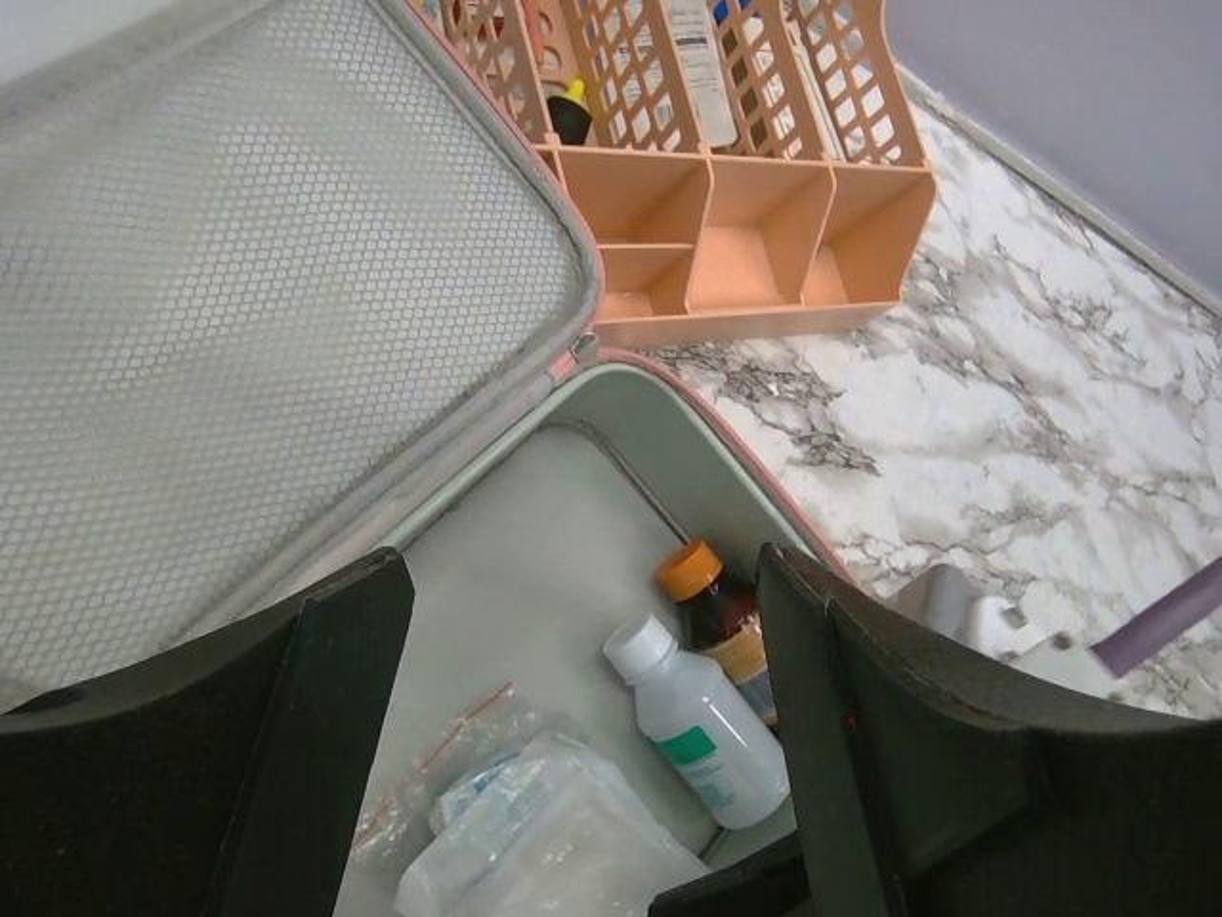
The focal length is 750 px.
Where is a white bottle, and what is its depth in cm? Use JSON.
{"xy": [694, 715], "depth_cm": 32.2}
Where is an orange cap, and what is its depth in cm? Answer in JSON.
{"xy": [690, 572], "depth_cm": 35.0}
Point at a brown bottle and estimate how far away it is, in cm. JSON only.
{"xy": [718, 610], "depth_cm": 34.9}
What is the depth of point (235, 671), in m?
0.08
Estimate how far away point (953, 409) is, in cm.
52.3
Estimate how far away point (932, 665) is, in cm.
8.5
